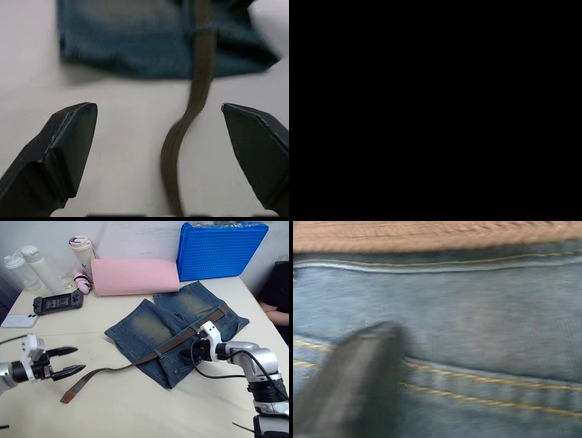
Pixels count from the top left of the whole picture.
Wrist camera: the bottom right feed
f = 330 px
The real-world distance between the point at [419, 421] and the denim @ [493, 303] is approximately 42 mm.
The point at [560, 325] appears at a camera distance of 93 mm.
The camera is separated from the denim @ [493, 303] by 102 mm.
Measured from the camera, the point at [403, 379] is 98 mm away.
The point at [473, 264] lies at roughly 107 mm from the camera.
